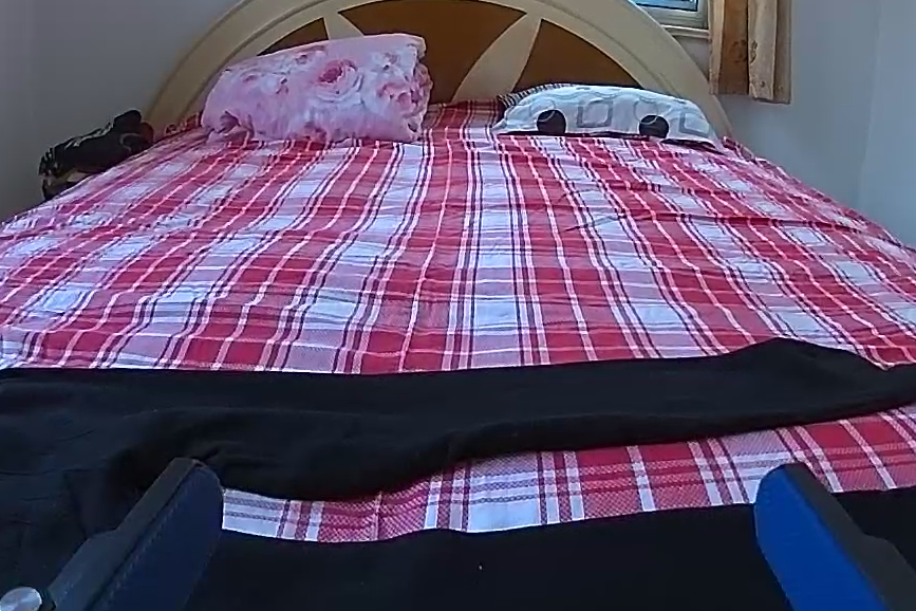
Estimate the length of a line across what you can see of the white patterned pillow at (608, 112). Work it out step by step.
Actual size ≈ 54.7 cm
Opposite edges: (503, 105), (706, 119)
Size in pixels = √((706 - 503)² + (119 - 105)²) = 203 px
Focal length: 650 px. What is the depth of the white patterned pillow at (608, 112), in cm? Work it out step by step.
Distance from the camera = focal length × actual size / size in pixels = 650 × 54.7 / 203 = 175.1 cm
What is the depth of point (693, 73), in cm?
196.2
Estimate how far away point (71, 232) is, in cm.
86.4
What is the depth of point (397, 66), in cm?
152.8
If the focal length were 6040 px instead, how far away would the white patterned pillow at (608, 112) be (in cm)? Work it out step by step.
Distance from the camera = focal length × actual size / size in pixels = 6040 × 54.7 / 203 = 1627.5 cm
